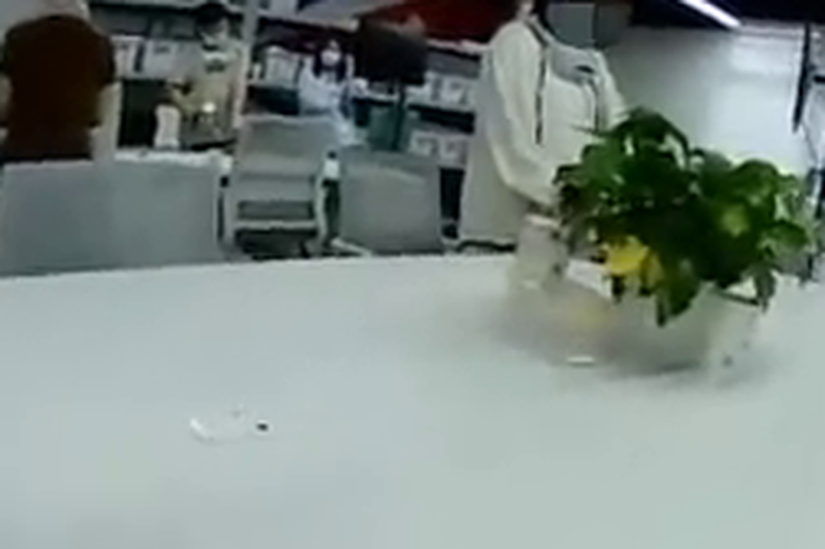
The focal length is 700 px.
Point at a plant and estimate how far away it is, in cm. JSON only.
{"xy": [678, 218], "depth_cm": 84.0}
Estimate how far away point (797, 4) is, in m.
4.836
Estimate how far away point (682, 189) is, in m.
0.834
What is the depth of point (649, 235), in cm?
84.2
